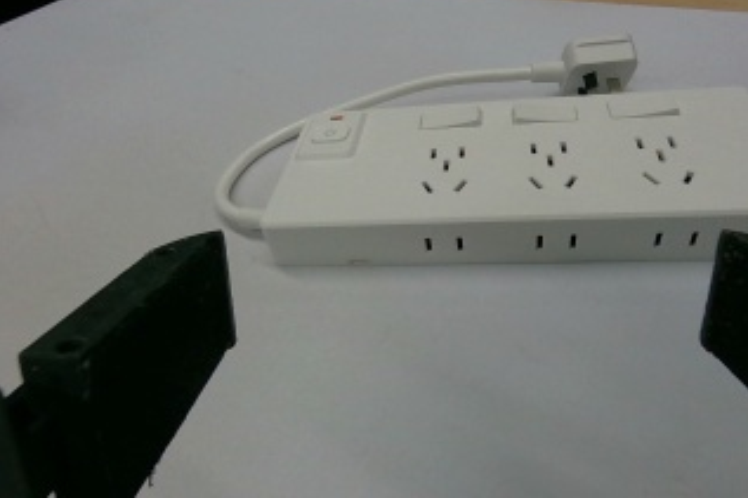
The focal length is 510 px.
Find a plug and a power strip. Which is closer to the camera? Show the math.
Plug: at (598, 57), depth ≈ 25.9 cm
Power strip: at (602, 175), depth ≈ 20.3 cm
Comparison: 20.3 < 25.9
Closer to the camera: power strip
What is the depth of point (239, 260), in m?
0.232
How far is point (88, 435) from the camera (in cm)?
6.0
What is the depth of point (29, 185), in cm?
30.5
